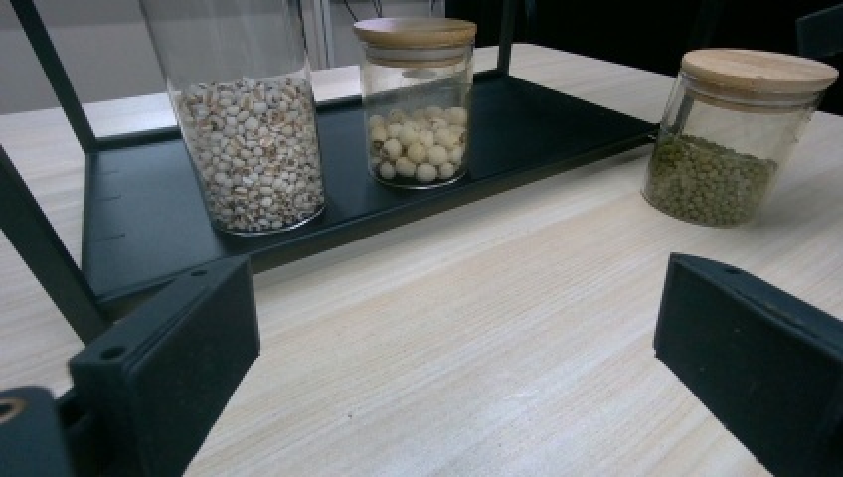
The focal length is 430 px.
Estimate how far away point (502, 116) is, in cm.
41.8
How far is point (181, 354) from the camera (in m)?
0.066
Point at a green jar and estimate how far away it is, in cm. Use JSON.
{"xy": [736, 140], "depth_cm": 24.4}
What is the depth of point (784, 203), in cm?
30.3
